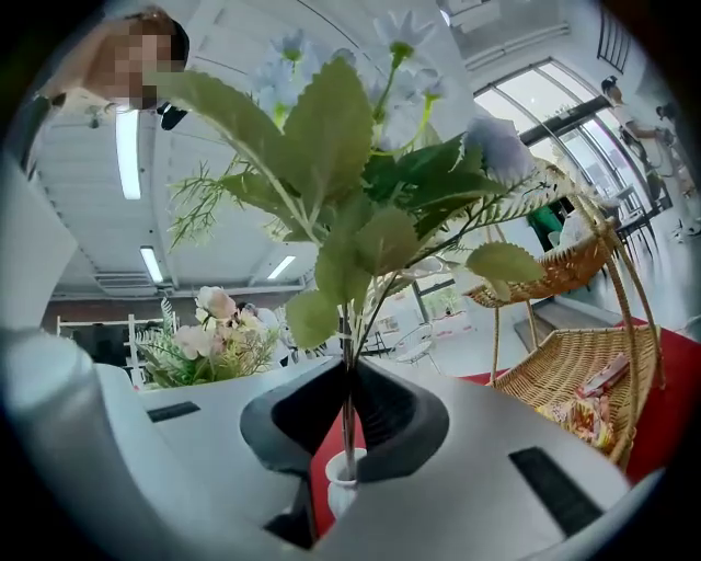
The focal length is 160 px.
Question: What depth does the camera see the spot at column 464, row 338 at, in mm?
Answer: 2175

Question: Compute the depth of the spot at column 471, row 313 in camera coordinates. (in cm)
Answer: 226

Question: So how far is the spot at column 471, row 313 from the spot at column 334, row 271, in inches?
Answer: 117

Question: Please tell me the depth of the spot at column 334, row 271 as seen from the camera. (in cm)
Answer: 9

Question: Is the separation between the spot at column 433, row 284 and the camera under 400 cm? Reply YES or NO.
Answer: YES

